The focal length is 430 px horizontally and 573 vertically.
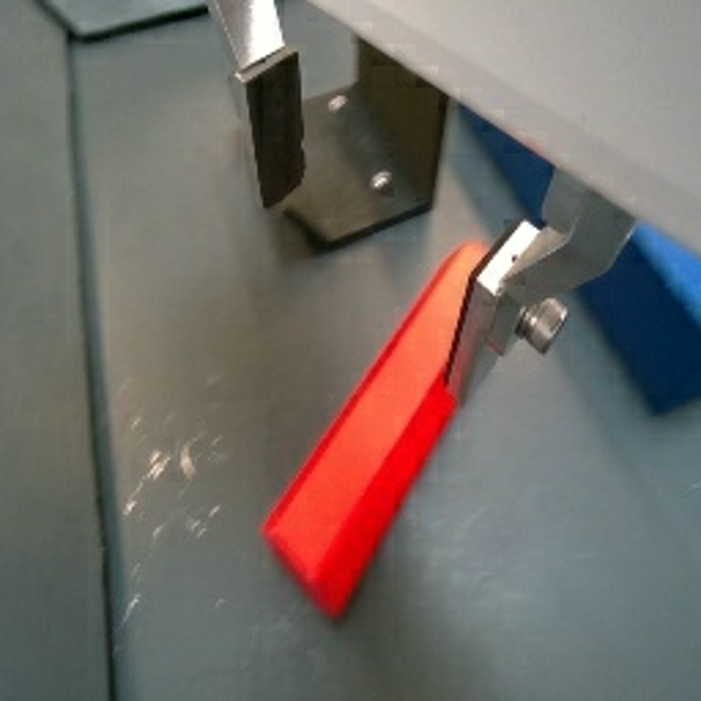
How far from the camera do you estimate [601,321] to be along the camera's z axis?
24.2 cm

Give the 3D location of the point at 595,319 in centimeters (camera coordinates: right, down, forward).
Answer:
(14.6, -1.4, 24.6)

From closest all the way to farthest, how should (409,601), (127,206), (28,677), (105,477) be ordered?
(28,677) → (409,601) → (105,477) → (127,206)

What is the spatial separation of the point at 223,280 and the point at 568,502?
0.209 metres

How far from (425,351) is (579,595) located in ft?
0.337

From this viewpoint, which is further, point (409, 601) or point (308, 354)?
point (308, 354)

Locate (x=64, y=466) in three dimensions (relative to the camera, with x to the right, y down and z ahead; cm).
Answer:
(-12.5, 3.9, 19.0)

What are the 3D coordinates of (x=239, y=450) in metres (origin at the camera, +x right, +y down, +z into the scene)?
(-0.052, 0.038, 0.214)

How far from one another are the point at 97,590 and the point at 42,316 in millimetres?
114

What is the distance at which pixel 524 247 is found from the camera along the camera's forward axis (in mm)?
108

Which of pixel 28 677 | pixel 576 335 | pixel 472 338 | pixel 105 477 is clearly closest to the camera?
pixel 472 338

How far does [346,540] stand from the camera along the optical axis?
0.161m

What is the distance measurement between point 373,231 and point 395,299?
44mm

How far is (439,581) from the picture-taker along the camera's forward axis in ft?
0.611

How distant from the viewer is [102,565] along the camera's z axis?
0.599ft

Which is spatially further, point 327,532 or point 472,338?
point 327,532

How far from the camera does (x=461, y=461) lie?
211mm

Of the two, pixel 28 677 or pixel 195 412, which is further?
pixel 195 412

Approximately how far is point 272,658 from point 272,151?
0.506 ft

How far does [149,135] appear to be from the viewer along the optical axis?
329mm

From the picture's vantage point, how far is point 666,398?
21.1cm

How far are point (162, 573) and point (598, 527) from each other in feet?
0.651

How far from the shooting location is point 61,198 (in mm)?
275
